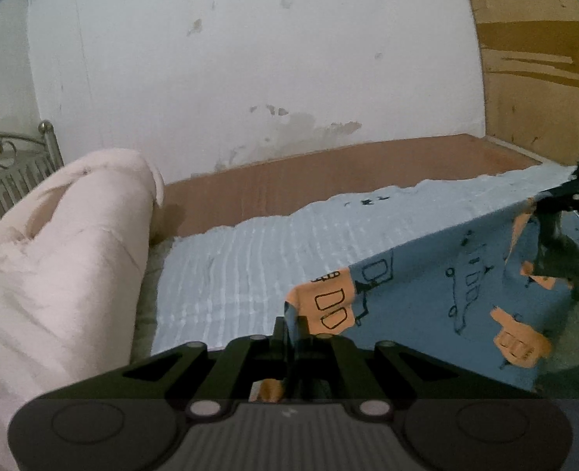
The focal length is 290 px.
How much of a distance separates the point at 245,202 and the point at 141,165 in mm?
326

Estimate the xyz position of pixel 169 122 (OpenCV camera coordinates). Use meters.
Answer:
(-0.551, -0.525, 1.176)

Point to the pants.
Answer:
(423, 292)

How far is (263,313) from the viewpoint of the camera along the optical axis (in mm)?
331

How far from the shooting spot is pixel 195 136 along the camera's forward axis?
4.003 ft

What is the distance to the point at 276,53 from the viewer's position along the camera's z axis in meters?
1.07

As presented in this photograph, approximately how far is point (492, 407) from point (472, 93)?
1.64 m

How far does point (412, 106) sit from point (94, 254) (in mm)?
1388

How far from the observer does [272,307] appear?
0.34m

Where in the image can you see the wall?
(249, 62)

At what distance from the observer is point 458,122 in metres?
1.23

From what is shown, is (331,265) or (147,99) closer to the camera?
(331,265)

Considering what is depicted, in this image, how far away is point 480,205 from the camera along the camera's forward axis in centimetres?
43.9

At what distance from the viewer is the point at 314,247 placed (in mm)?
434

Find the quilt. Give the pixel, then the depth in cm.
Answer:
[54,257], 26.6 cm

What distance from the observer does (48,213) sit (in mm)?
480

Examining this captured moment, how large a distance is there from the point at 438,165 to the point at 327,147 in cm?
56.6

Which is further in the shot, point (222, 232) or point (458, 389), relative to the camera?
point (222, 232)

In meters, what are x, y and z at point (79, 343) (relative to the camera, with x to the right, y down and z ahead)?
(-0.186, 0.091, 0.191)

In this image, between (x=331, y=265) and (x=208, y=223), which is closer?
(x=331, y=265)

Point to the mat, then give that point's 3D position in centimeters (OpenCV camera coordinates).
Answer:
[241, 265], at (-7.2, 4.5, 43.0)
